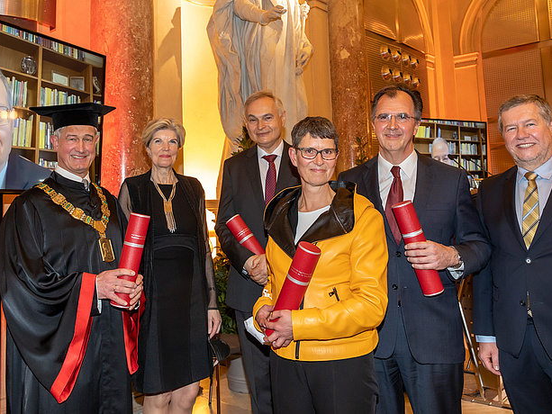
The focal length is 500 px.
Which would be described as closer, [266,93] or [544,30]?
[266,93]

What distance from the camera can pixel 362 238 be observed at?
1.79 m

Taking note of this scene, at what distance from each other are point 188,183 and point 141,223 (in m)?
0.95

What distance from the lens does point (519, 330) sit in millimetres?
2146

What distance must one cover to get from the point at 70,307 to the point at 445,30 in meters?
11.8

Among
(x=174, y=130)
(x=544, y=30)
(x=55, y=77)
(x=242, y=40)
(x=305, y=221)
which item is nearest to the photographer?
(x=305, y=221)

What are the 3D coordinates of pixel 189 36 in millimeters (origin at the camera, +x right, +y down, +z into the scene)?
(-1068, -2103, 6057)

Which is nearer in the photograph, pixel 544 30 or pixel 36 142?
pixel 36 142

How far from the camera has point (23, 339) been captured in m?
2.00

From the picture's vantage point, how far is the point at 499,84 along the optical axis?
11.5 meters

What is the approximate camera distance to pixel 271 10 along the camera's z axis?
15.0 feet

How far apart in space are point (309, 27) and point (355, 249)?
6.57m

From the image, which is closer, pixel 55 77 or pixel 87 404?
pixel 87 404

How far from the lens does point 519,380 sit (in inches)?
85.9

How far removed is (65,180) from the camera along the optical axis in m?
2.25

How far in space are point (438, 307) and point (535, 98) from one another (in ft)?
3.17

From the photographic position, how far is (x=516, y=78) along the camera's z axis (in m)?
11.4

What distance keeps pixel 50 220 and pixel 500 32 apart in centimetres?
1180

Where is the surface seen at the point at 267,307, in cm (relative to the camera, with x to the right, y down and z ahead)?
(-3, 36, 179)

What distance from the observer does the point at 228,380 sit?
437 cm

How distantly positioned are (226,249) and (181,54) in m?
4.03

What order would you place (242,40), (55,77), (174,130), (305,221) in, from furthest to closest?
1. (242,40)
2. (55,77)
3. (174,130)
4. (305,221)

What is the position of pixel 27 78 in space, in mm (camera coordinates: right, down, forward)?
(-1543, -798, 2959)
